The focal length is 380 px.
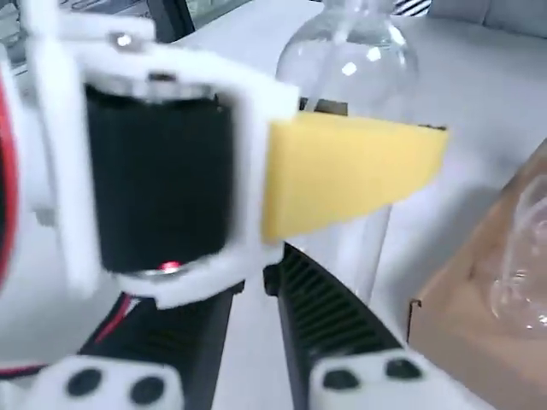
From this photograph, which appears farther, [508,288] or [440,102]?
[440,102]

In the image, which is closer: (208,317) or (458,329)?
(208,317)

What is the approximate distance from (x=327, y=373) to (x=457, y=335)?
0.16 meters

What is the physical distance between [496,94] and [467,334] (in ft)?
0.98

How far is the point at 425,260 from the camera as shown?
0.28 meters

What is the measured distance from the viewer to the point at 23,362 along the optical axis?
272 mm

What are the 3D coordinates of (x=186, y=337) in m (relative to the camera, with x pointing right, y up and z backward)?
(-0.022, -0.031, -0.090)

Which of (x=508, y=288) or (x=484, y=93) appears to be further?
(x=484, y=93)

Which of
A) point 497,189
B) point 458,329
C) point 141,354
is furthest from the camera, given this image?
point 497,189

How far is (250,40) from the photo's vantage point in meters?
0.66

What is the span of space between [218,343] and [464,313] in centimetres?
19.8

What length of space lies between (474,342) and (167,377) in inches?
7.26

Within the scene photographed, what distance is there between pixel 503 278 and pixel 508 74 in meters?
0.28

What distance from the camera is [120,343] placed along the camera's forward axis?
0.284 feet

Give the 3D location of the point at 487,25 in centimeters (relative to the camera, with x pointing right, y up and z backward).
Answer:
(27.5, 24.0, -51.3)

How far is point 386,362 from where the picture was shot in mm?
81

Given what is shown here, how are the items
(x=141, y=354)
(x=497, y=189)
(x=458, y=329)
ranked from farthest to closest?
(x=497, y=189) → (x=458, y=329) → (x=141, y=354)

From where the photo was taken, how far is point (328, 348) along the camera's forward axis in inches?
3.46

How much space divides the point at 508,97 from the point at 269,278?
15.11 inches

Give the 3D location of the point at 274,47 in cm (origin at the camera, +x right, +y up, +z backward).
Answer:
(-0.9, 25.0, -61.2)

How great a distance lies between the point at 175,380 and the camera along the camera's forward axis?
0.07 m

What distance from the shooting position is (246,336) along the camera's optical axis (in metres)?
0.26

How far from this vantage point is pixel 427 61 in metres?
0.48
